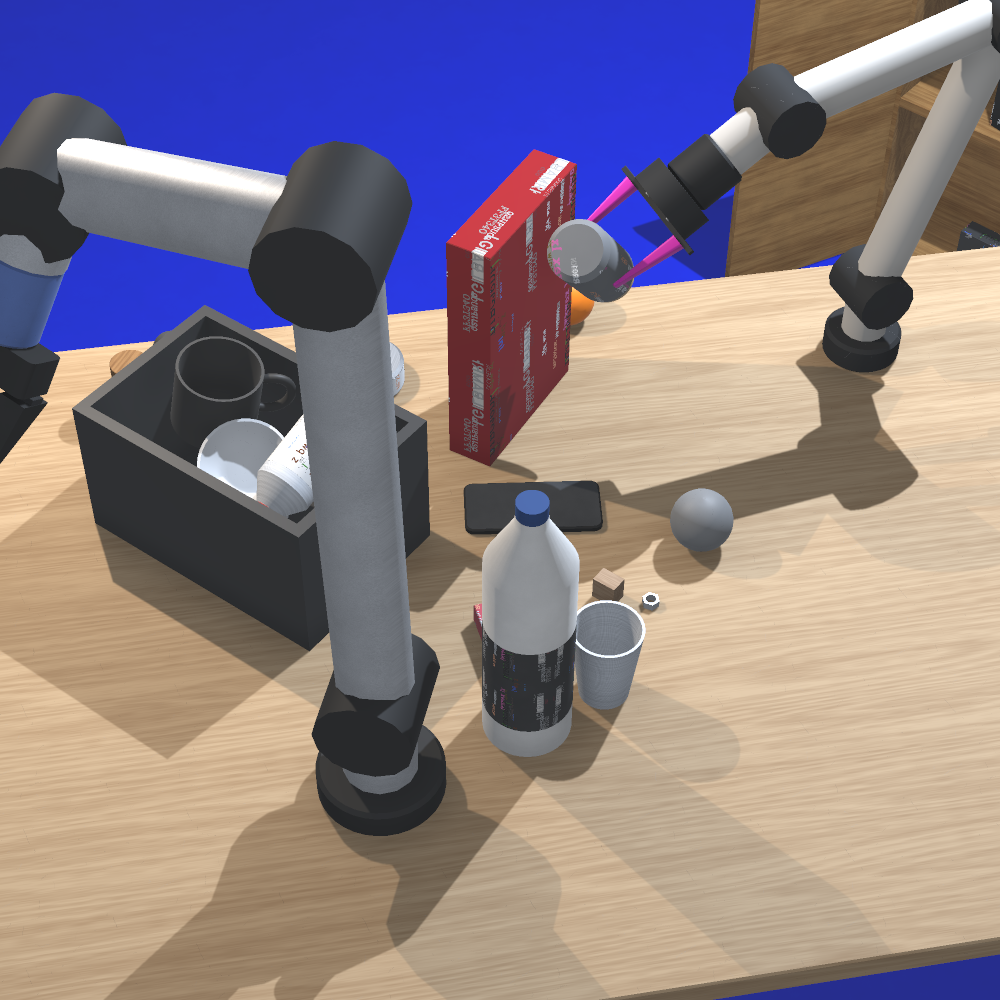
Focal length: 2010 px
From the camera, how far is pixel (435, 305)? Tell me briefly.
Answer: Somewhere near 12.1 feet.
How far back from the lens is the cup at (607, 652)? Tell me briefly.
Answer: Approximately 6.6 feet.
Please tell me the depth of the jar at (589, 260) as seen from the camera. Tell me briefly.
Answer: Approximately 6.6 feet.
